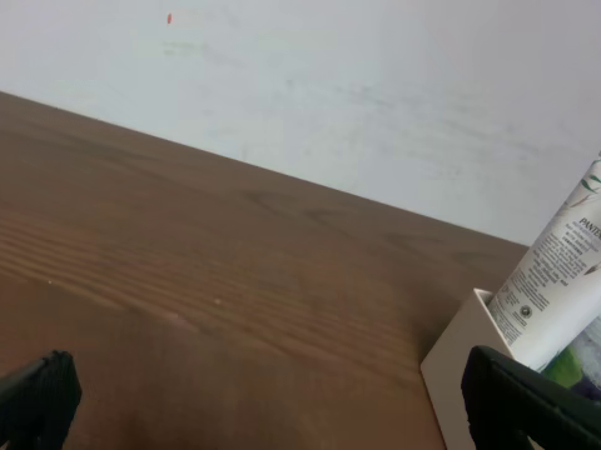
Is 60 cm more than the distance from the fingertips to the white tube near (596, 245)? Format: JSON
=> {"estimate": true}
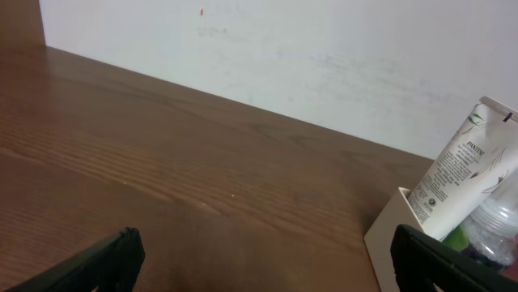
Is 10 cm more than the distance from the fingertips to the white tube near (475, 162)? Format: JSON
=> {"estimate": false}
